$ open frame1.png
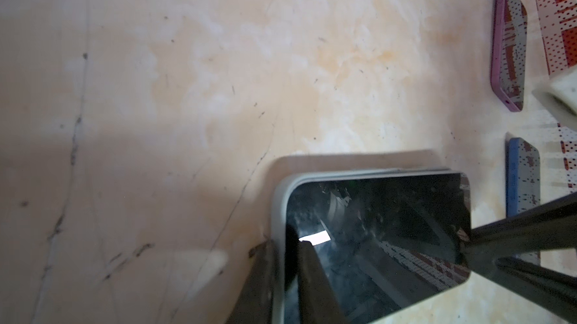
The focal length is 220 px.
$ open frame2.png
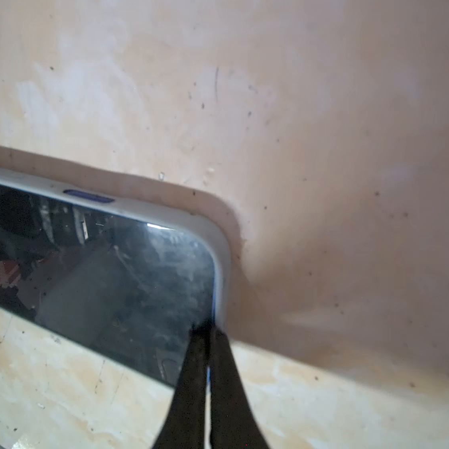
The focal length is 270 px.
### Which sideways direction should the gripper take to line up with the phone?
left

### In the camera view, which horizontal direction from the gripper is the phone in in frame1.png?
right

